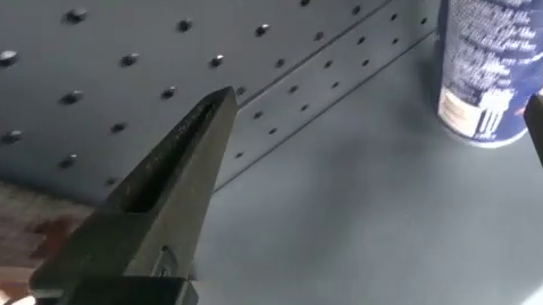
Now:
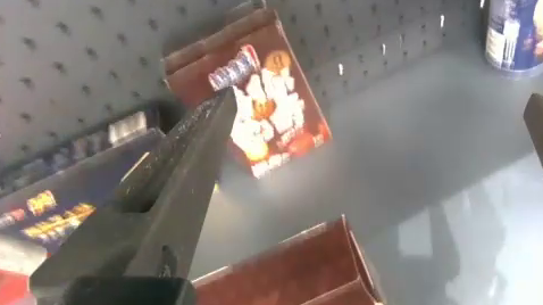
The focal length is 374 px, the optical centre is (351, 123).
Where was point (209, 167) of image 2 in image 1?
on the gripper
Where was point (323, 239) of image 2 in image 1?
out of view
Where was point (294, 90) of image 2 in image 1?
hidden
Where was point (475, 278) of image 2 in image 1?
out of view
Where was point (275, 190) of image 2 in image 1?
out of view
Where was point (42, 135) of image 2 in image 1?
out of view
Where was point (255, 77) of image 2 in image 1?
out of view
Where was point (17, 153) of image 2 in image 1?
out of view
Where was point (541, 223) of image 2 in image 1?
out of view
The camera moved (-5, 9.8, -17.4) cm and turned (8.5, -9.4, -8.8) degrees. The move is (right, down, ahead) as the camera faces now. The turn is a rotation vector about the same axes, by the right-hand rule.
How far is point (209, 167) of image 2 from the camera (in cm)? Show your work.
Same point in image 1: it moves with the camera, so can't triangulate
Depth by eye ≈ 10.3 cm
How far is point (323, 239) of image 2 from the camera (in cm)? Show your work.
Same point in image 1: out of view, so can't triangulate
Depth by eye ≈ 15.9 cm
